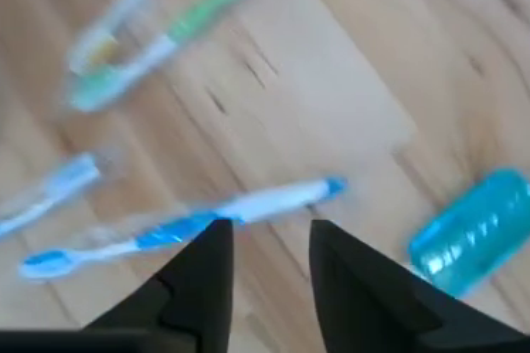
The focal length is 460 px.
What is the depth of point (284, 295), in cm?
25.1
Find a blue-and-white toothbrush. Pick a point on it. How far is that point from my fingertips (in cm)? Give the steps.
Where the fingertips would meet: at (272, 237), depth: about 10.9 cm
Blue-and-white toothbrush: at (261, 206), depth: about 24.8 cm
Ahead = object depth - fingertip depth = 24.8 - 10.9 = 13.9 cm
Right of the fingertips: about 0.7 cm
Down from the fingertips: about 0.7 cm
Distance = sqrt(ahead^2 + right^2 + down^2) = sqrt(13.9^2 + 0.7^2 + 0.7^2) = 13.9 cm
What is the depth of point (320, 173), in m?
0.253
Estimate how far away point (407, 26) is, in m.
0.254
